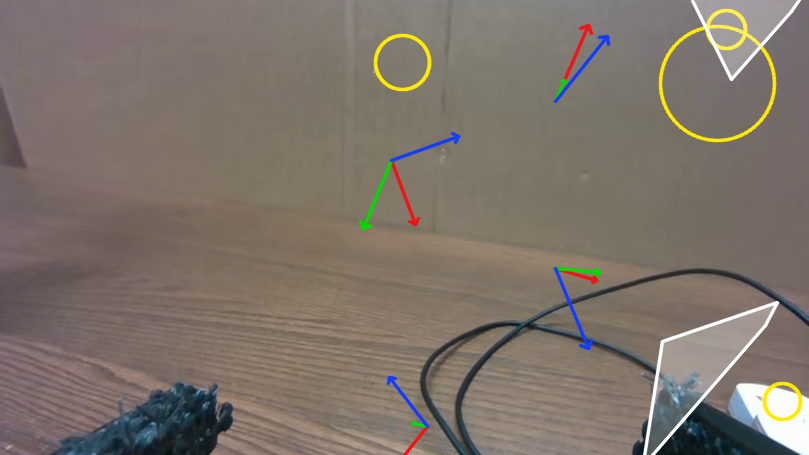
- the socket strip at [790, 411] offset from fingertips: Right: 25.7 centimeters; down: 17.3 centimeters; forward: 17.3 centimeters
